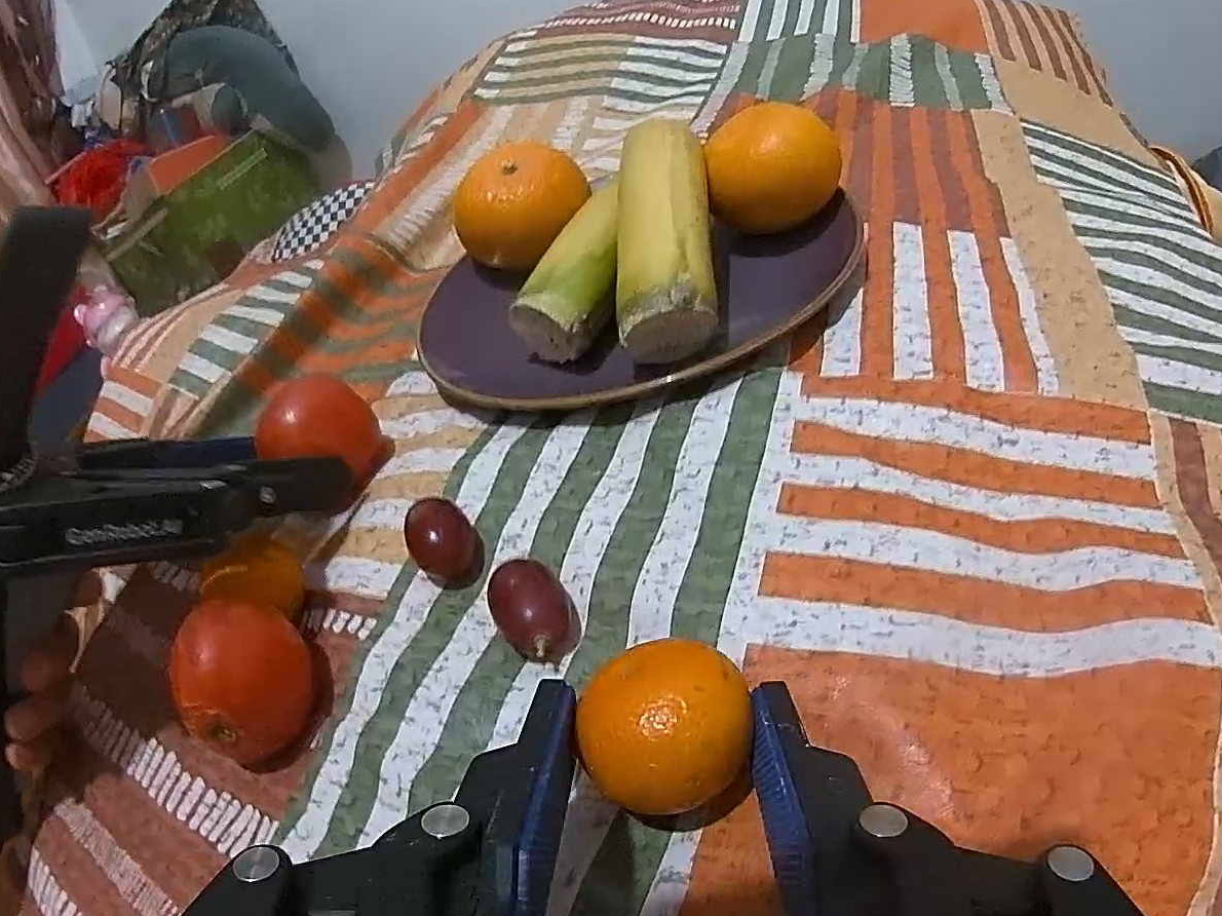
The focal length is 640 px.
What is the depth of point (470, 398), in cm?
21.8
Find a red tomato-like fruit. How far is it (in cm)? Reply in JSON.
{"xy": [238, 666], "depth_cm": 13.7}
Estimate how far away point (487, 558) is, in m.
0.180
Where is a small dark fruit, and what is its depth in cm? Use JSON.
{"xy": [529, 606], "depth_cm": 15.1}
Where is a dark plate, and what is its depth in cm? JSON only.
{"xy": [774, 281], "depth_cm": 22.7}
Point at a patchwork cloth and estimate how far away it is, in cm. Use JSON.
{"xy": [1065, 532], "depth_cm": 14.1}
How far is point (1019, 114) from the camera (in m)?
0.299
